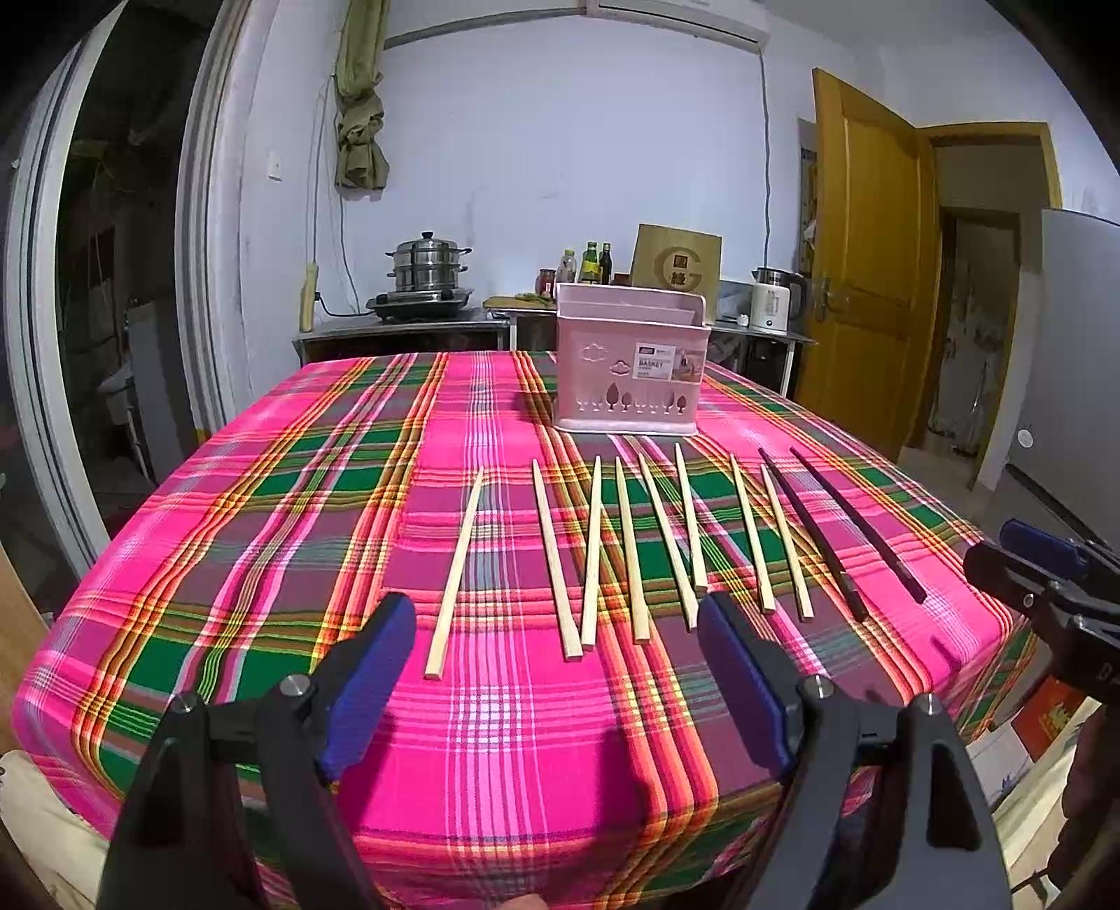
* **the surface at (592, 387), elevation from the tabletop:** 1.7 inches
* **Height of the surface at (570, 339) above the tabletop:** 3.4 inches
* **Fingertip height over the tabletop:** 2.3 inches
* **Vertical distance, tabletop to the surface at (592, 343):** 3.3 inches
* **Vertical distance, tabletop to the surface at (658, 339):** 3.7 inches
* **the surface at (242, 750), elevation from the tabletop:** 3.1 inches
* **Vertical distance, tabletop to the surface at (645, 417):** 0.6 inches
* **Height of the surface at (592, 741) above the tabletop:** 0.0 inches
